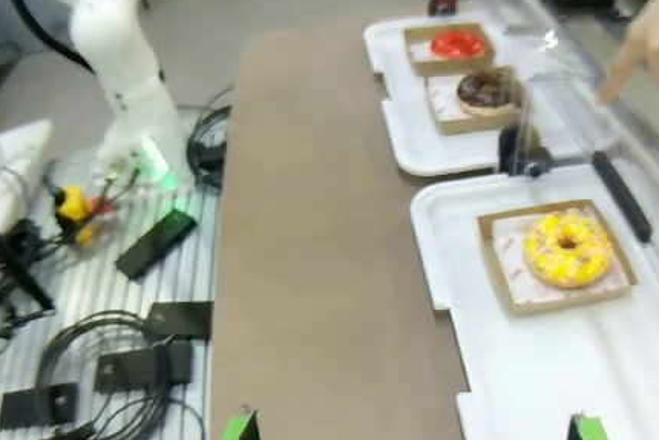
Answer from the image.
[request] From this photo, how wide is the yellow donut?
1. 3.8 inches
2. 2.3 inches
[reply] 1
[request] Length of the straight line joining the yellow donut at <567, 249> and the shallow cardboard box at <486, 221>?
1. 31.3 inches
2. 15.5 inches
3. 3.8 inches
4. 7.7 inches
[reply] 3
